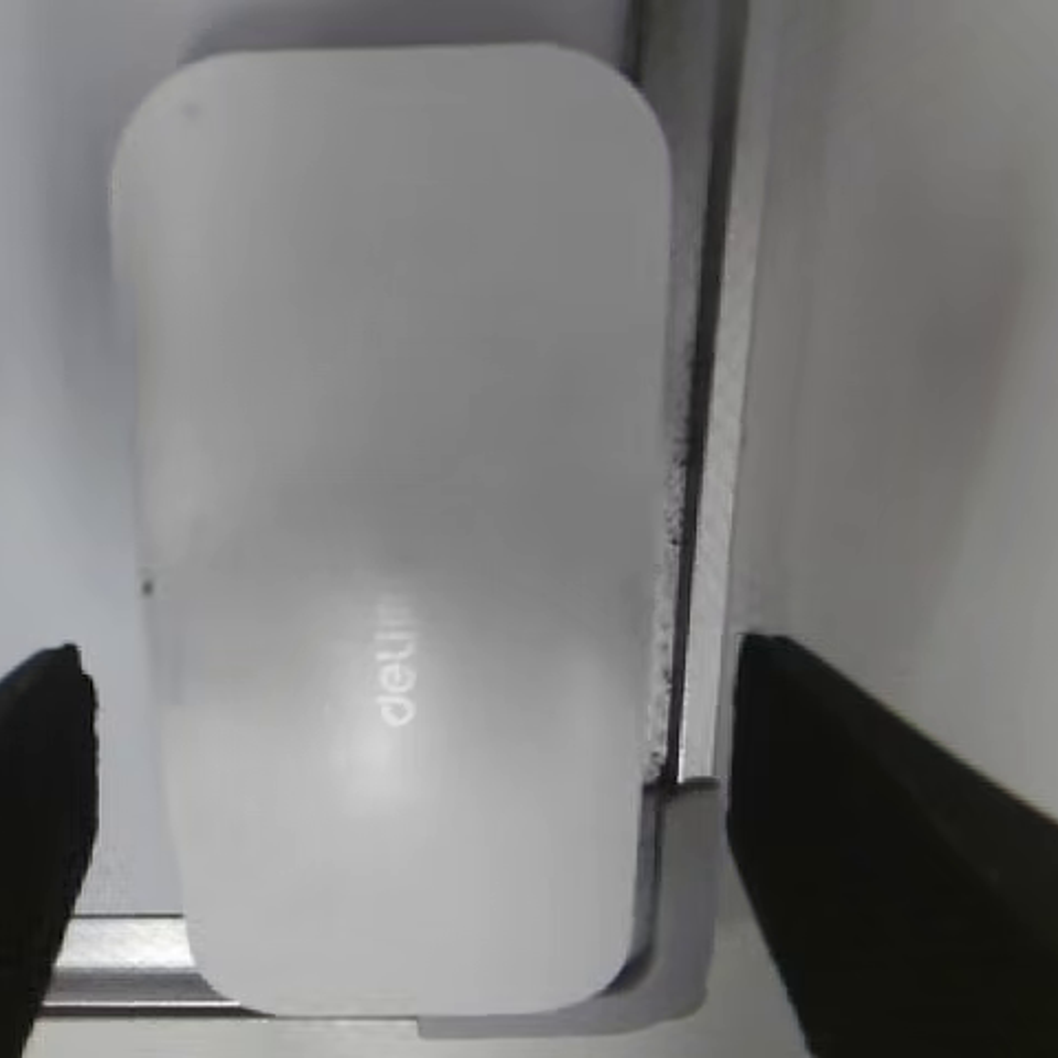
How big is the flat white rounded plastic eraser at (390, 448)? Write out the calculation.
True size ≈ 13.0 cm
Endpoints: (390, 49), (390, 1015)
Size in pixels = 1015 - 49 = 966 px
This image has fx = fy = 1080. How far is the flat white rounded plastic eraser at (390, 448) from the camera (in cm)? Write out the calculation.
Depth = focal length × true size / size in pixels = 1080 × 13.0 / 966 = 14.5 cm
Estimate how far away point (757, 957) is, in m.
0.198
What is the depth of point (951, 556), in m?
0.170
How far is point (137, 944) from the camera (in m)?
0.185
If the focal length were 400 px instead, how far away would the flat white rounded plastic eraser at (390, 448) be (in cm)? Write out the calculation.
Depth = focal length × true size / size in pixels = 400 × 13.0 / 966 = 5.4 cm
